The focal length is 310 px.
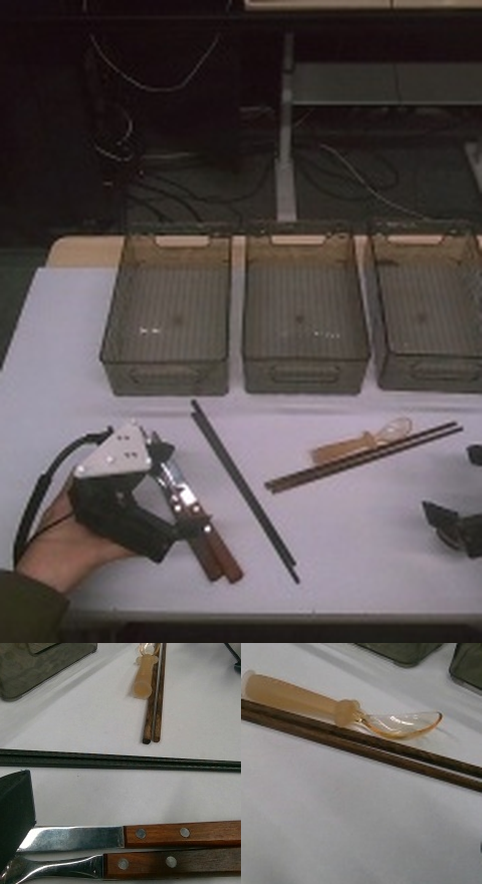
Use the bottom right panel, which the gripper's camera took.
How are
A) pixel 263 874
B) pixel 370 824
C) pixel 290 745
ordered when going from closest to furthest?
pixel 263 874 < pixel 370 824 < pixel 290 745

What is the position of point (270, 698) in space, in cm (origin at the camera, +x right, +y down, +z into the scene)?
(-6.0, -4.3, 19.9)

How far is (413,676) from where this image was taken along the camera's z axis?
0.230 metres

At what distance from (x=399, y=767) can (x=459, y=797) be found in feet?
0.109

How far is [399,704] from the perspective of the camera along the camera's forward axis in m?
0.212

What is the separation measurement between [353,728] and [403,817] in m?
0.064

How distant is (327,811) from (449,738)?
8.6cm

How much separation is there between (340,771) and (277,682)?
0.248ft

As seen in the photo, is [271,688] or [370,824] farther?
[271,688]

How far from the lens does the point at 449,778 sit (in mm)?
174

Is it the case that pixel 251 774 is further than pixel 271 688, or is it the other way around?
pixel 271 688

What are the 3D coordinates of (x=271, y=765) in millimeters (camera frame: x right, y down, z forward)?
(-52, 1, 175)

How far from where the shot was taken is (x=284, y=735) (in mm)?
190

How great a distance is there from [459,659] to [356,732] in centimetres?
8.5

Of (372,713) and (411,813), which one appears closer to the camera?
(411,813)

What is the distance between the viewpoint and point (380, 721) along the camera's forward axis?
194mm

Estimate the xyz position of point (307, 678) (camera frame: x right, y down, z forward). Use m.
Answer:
(-0.040, -0.063, 0.227)

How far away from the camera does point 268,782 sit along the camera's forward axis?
16.7 cm

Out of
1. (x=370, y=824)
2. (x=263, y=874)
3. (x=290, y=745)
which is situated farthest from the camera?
(x=290, y=745)

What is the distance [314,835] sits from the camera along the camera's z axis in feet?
0.490

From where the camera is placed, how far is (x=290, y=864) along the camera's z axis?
139mm

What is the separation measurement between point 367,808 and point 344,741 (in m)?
0.046

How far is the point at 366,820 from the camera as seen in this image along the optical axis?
0.514 ft
